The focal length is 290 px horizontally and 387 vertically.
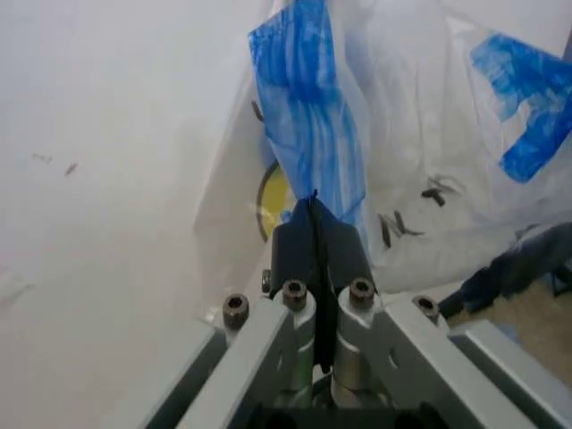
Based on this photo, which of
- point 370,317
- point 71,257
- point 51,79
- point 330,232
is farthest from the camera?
point 71,257

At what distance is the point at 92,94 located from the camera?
0.795 ft

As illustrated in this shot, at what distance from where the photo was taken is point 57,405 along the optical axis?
1.090 ft

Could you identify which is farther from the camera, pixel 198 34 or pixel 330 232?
pixel 198 34

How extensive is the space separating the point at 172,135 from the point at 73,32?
9.4 centimetres

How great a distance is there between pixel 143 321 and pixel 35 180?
156mm

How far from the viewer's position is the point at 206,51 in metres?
0.27

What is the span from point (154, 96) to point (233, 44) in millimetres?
82

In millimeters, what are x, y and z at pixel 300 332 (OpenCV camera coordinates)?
(5, 26, 87)

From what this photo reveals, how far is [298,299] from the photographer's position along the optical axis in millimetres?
89

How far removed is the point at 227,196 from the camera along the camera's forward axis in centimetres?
31.5

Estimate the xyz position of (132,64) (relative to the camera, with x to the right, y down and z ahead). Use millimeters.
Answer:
(-130, -98, 247)

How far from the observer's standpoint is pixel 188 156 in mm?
294

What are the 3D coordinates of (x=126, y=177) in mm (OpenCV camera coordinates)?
(-151, -28, 276)

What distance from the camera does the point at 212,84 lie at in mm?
279

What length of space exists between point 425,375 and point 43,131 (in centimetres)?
29.9

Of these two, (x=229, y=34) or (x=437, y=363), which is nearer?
(x=437, y=363)

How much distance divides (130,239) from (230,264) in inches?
4.22

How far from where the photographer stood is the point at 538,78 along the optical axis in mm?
220

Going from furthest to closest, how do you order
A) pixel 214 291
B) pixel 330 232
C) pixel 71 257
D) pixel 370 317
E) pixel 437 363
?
pixel 214 291 → pixel 71 257 → pixel 330 232 → pixel 370 317 → pixel 437 363

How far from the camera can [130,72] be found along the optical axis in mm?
248

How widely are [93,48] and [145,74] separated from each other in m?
0.04

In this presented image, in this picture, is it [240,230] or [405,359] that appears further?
[240,230]
